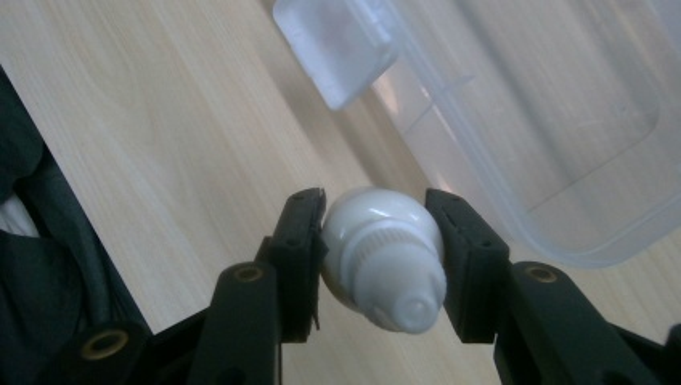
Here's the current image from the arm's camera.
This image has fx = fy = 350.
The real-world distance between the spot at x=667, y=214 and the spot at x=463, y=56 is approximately 7 inches.
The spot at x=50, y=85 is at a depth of 9 inches.
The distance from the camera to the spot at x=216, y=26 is 10 inches.
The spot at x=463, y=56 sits 10 inches from the camera.
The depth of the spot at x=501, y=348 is 3 inches.
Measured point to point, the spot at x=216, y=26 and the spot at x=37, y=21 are 5 inches apart.
